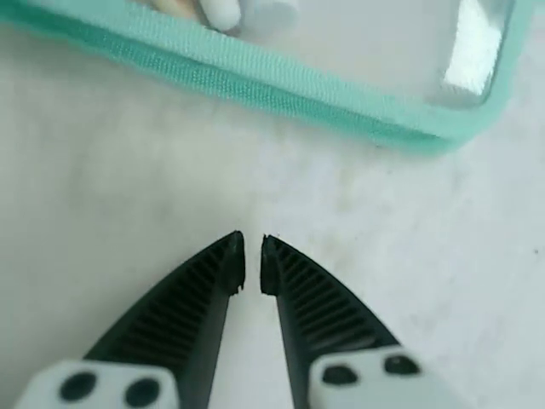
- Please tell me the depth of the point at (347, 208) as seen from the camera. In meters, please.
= 0.186
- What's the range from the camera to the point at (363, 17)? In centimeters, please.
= 19.3
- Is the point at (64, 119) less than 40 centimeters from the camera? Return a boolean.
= True
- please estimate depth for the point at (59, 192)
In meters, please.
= 0.171
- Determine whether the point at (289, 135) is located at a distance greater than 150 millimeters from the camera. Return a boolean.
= True
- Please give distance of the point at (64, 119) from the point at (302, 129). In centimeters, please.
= 10.9
